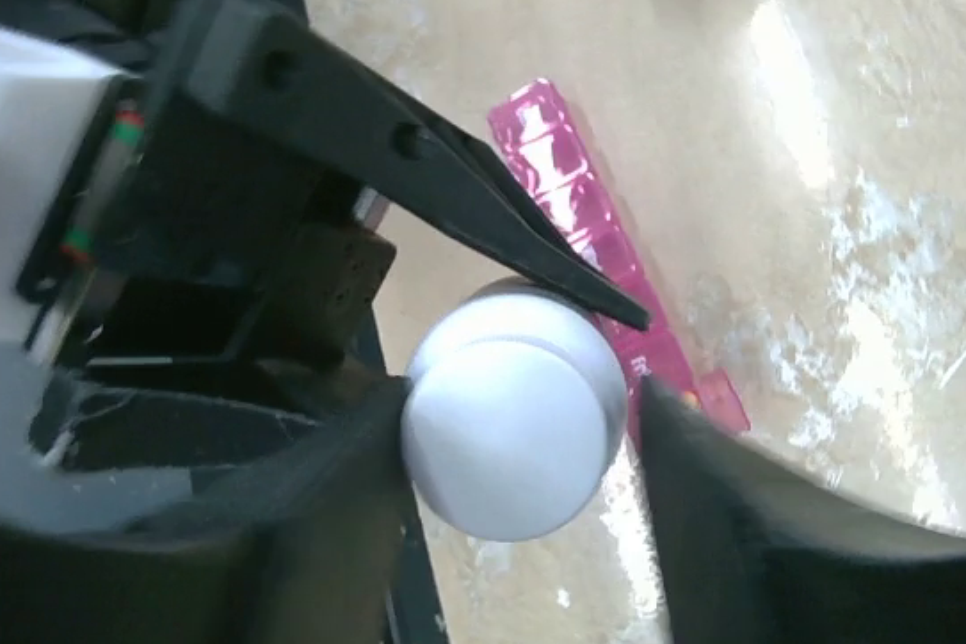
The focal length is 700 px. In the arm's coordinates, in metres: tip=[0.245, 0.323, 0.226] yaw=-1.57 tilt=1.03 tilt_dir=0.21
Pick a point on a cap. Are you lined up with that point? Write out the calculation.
Cap: at (511, 438)
Spot straight below the gripper: (521, 390)
Error right in the picture: about 0.005 m
Error up in the picture: about -0.009 m
Picture right, in the arm's axes = (cos(yaw), sin(yaw)) = (cos(-1.57), sin(-1.57)) = (0.001, -1.000)
Picture up, in the arm's axes = (-sin(yaw), cos(yaw)) = (1.000, 0.001)
Move = error right * picture right + error up * picture up = 0.005 * (0.001, -1.000) + (-0.009) * (1.000, 0.001) = (-0.009, -0.005) m
Target = tip + move = (0.245, 0.323) + (-0.009, -0.005) = (0.236, 0.318) m
Length of the move = sqrt((-0.009)^2 + (-0.005)^2) = 0.010 m
Lined up (within 0.02 m)? 0.010 < 0.02, so yes
